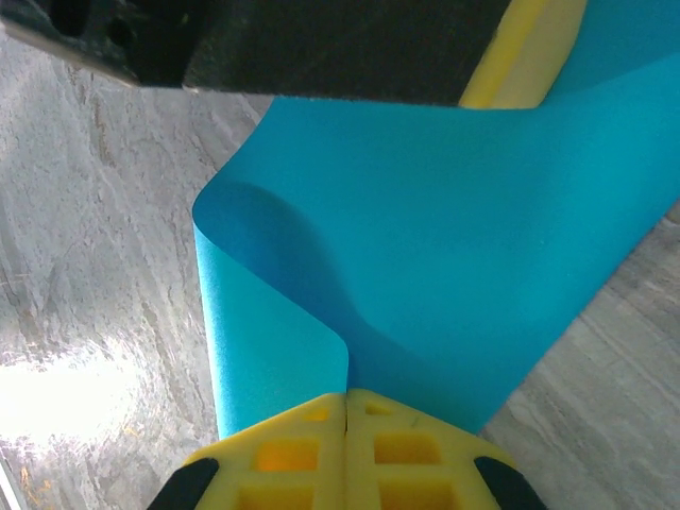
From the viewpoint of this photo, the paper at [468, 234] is 91 mm away.
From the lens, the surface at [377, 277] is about 101 mm away.
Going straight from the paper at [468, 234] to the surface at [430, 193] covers 13 mm.
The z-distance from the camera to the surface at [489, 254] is 89 mm.
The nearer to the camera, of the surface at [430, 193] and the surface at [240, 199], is the surface at [430, 193].
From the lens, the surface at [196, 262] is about 140 mm away.
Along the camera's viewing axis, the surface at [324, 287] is 109 mm out.
